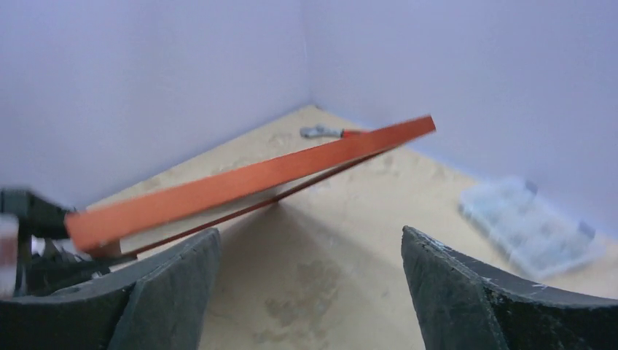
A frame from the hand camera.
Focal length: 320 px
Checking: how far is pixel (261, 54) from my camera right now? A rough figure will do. 0.89 m
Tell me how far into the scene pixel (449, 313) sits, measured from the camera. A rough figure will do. 0.10 m
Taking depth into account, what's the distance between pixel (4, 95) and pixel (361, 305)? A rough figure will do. 0.74 m
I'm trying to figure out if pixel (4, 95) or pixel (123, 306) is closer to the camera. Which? Pixel (123, 306)
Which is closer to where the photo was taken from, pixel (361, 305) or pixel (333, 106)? Pixel (361, 305)
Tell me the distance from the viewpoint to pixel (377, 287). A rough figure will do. 0.52 m
